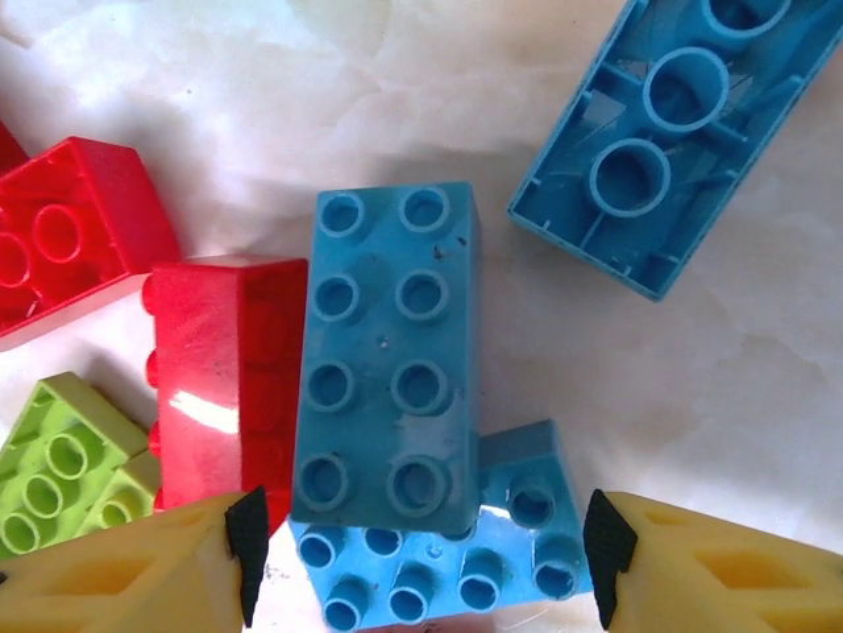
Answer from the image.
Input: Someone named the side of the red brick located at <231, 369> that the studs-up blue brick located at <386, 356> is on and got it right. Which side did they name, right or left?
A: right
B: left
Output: A
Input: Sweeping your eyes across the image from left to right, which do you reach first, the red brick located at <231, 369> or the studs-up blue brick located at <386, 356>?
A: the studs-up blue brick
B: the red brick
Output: B
